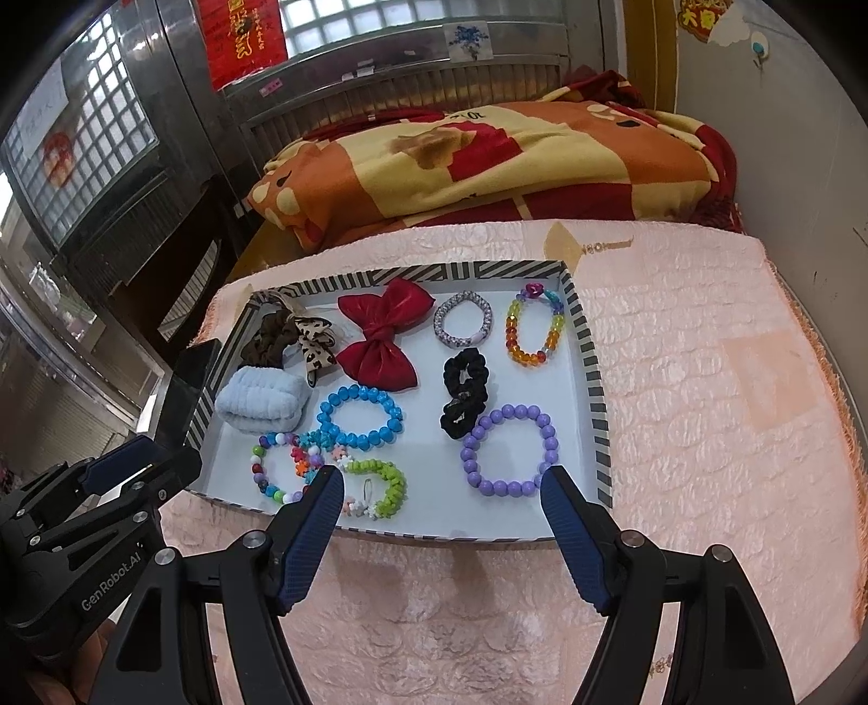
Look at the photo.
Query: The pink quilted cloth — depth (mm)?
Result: 170
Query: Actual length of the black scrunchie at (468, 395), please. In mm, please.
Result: 65
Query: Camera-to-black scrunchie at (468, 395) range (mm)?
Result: 223
